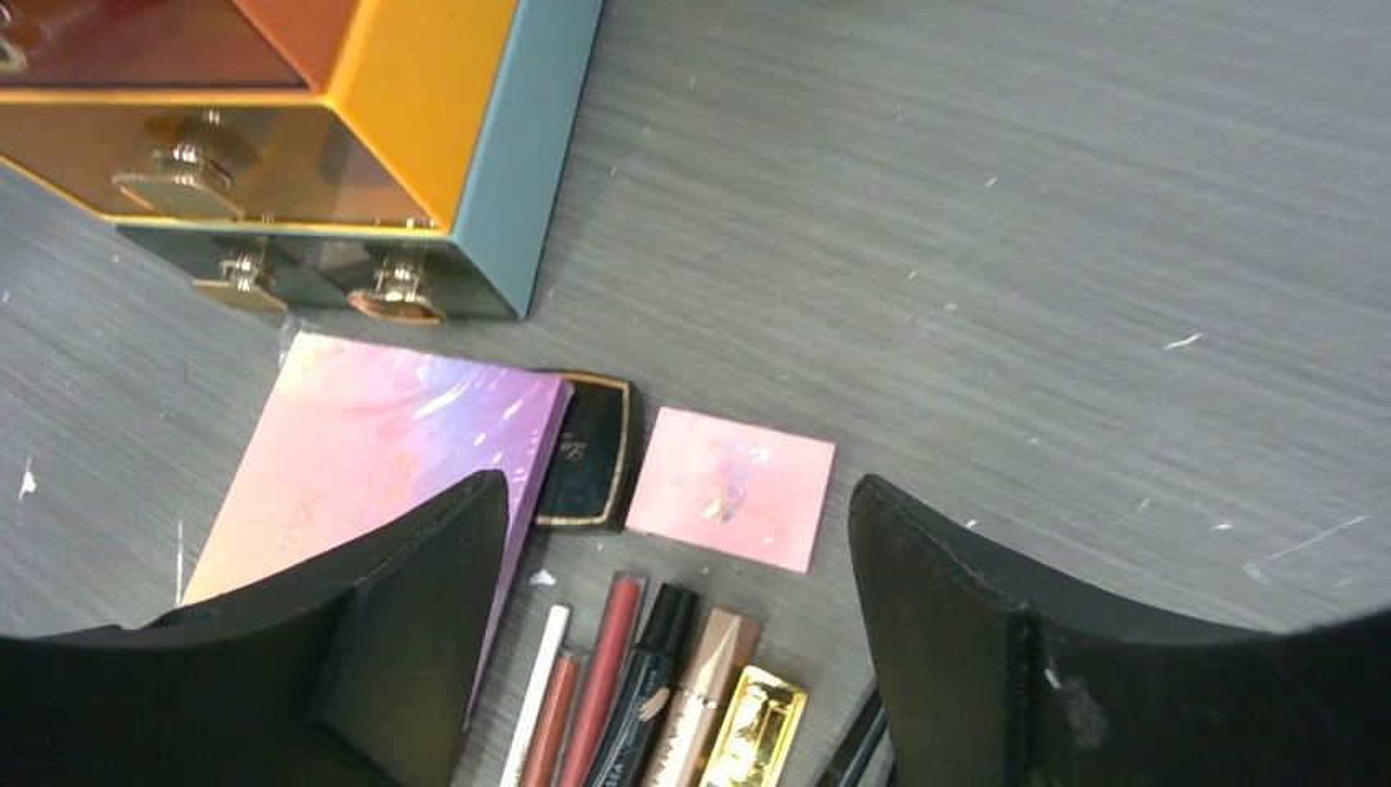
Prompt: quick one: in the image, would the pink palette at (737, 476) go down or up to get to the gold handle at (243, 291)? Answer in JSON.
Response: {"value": "up"}

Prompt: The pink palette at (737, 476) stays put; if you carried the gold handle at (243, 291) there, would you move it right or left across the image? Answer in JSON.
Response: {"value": "right"}

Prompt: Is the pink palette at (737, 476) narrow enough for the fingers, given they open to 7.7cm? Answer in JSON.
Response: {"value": true}

